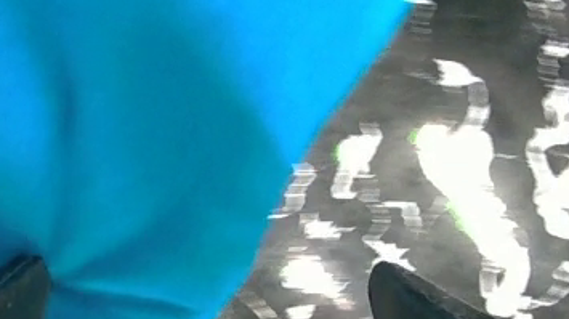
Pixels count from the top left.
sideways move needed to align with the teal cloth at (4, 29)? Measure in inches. 1.6 in to the left.
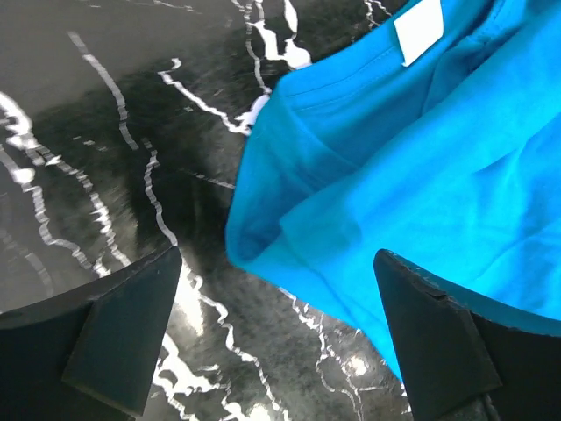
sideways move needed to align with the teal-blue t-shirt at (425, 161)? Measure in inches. 2.7 in to the right.
